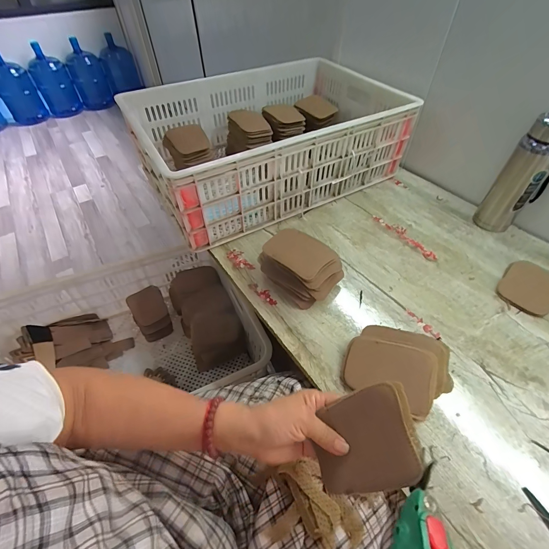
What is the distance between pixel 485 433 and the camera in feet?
1.292

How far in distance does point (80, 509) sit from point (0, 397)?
10.2 centimetres

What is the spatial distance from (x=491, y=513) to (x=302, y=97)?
3.551 ft

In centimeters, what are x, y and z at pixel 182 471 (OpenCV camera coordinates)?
(-11.5, 24.6, 36.4)

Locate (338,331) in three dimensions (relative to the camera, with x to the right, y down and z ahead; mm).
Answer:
(109, 97, 495)

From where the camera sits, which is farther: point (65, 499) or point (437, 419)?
point (437, 419)

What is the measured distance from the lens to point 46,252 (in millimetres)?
1463

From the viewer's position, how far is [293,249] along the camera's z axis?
20.15 inches

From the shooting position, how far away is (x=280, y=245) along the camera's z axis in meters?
0.527

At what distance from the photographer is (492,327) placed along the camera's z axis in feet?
1.645

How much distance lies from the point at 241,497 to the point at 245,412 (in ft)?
0.492

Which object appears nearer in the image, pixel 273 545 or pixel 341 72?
pixel 273 545

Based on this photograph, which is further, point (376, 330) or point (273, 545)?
point (376, 330)

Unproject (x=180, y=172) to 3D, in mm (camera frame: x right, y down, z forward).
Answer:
(-153, -167, 476)

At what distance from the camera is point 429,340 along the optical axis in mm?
475

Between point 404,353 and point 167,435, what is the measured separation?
13.22 inches

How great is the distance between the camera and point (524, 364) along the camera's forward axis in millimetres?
456

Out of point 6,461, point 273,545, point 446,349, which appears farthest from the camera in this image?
point 446,349

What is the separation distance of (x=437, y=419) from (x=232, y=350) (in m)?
0.523

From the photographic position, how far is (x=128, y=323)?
2.933 ft

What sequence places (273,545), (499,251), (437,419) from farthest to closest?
(499,251), (437,419), (273,545)

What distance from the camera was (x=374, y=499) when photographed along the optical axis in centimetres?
35.7
